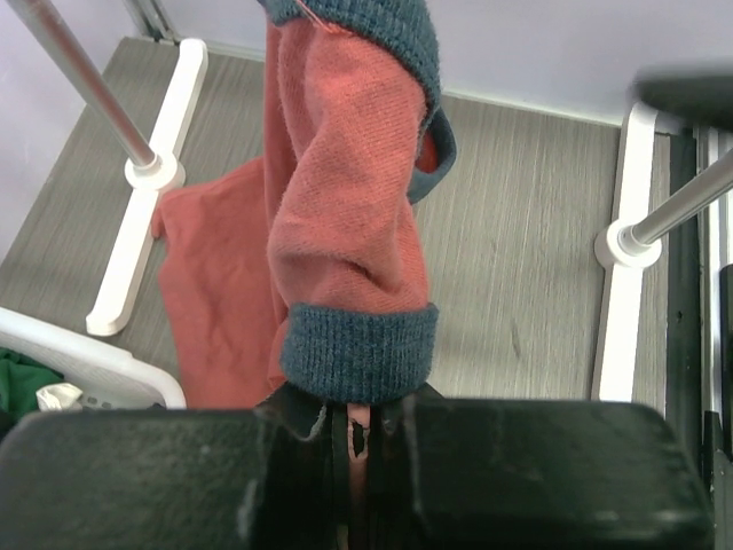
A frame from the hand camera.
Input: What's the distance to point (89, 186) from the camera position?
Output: 51.2 centimeters
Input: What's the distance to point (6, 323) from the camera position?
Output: 35.6 centimeters
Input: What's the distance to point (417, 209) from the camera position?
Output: 50.1 centimeters
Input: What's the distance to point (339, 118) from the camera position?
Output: 7.0 centimeters
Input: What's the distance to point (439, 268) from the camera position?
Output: 47.8 centimeters
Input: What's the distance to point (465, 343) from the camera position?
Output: 45.2 centimeters
